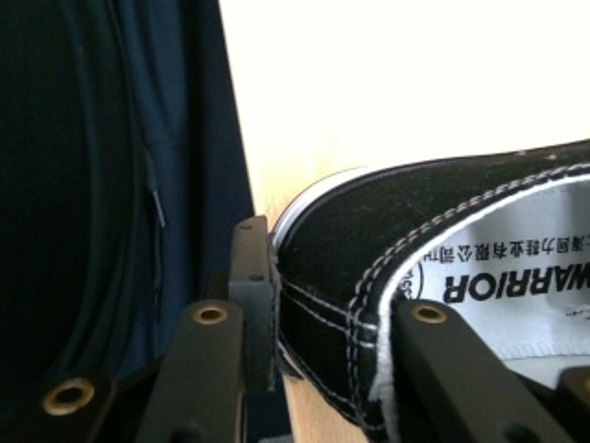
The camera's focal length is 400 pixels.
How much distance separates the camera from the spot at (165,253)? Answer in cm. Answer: 21 cm
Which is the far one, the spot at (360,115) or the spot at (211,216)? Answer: The spot at (211,216)
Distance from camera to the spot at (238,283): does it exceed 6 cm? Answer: Yes
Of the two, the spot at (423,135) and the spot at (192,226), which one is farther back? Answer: The spot at (192,226)
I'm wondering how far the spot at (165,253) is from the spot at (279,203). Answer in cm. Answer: 9 cm
